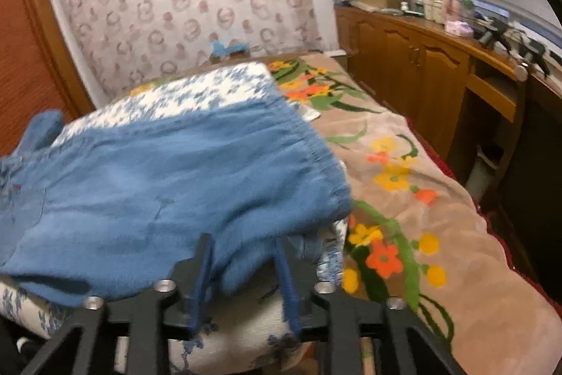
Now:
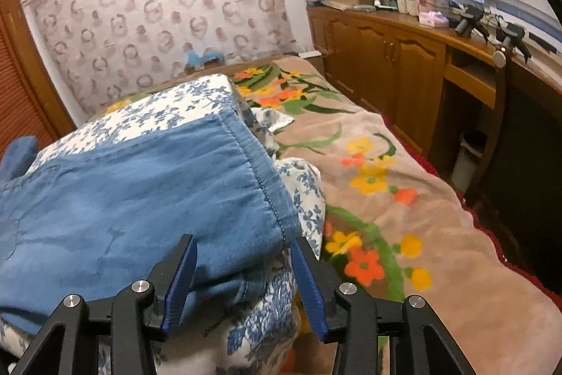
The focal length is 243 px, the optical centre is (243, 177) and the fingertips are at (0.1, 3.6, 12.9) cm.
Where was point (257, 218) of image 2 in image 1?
[314, 188]
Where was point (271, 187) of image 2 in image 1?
[326, 163]
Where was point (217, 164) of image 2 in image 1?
[271, 141]
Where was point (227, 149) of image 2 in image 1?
[280, 128]
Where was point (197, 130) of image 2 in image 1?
[244, 111]
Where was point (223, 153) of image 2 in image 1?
[276, 132]
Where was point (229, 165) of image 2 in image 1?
[283, 143]
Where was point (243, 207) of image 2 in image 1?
[301, 178]
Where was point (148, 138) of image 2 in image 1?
[191, 115]
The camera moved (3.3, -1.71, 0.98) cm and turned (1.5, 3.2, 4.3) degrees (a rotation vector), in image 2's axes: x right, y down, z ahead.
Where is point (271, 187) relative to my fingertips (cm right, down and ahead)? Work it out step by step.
Match in image 1: (326, 163)
Lens distortion: too large to triangulate
Depth: about 17.1 cm
Right of the camera = (x - centre x) * depth / focal length = (271 - 243) * 17.1 / 243 = 2.0 cm
Down from the camera = (y - centre y) * depth / focal length = (187 - 177) * 17.1 / 243 = 0.7 cm
Offset = (right, down, depth) - fingertips = (2.0, 0.7, 17.1) - (0.1, 3.6, 12.9) = (1.9, -2.9, 4.2) cm
Is that point where the fingertips would close? no
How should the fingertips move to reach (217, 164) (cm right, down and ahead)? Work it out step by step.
Match in image 1: (271, 141)
Lens distortion: small
Without the rotation = (271, 141) rotated by (-1.5, -3.2, -4.3) degrees = (255, 146)
Shift in x = 255 - 217 = 38 px
Pixels from centre = 255 - 243 = 12 px
Depth = (focal length * move right - pixels from centre * move ahead) / shift = (243 * 3.3 - 12 * 0.98) / 38 = (801.9 - 11.76) / 38 = 790.14 / 38 = 20.8 cm
Right of the camera = (x - centre x) * depth / focal length = (217 - 243) * 20.8 / 243 = -2.2 cm
Down from the camera = (y - centre y) * depth / focal length = (164 - 177) * 20.8 / 243 = -1.1 cm
Offset = (right, down, depth) - fingertips = (-2.2, -1.1, 20.8) - (0.1, 3.6, 12.9) = (-2.3, -4.7, 7.9) cm
Is that point where the fingertips would close? no
